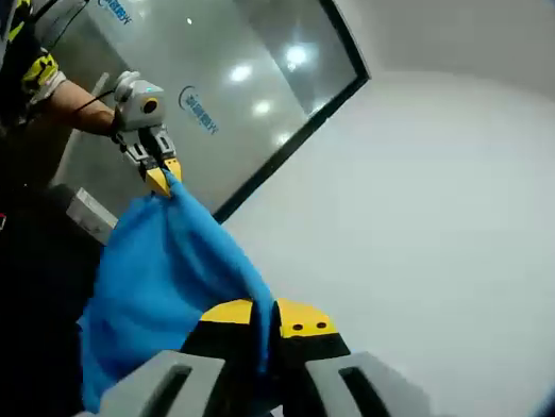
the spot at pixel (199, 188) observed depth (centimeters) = 100.5
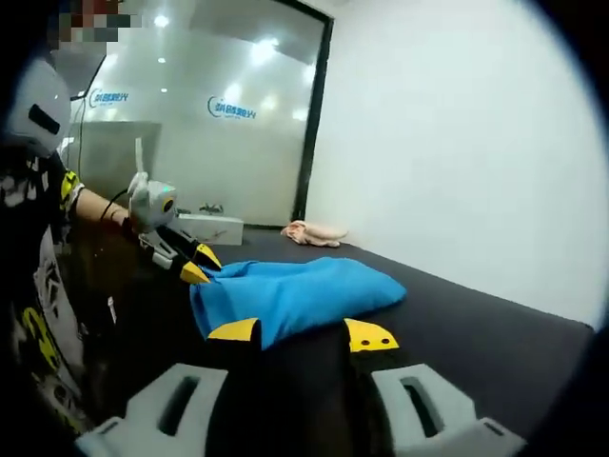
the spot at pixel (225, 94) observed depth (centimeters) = 72.4
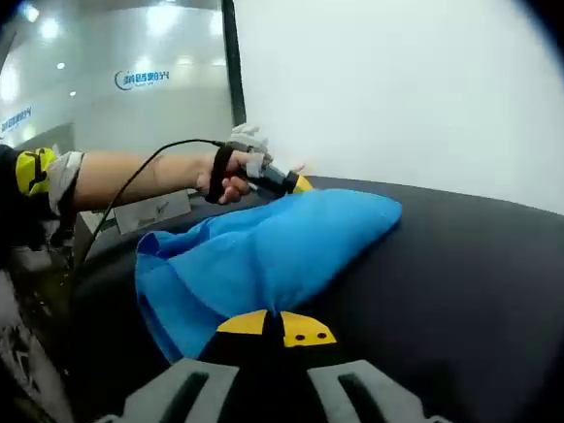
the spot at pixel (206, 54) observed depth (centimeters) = 70.3
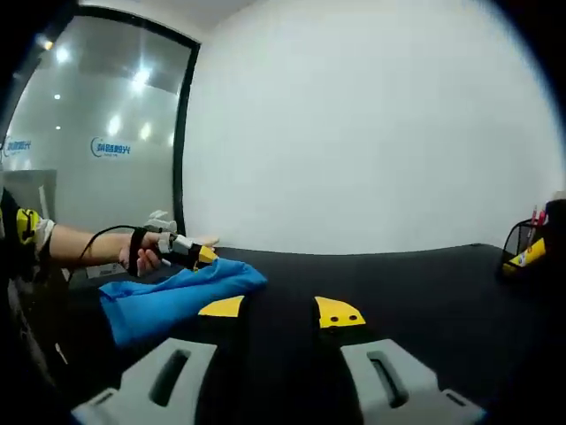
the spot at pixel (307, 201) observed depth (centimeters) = 62.0
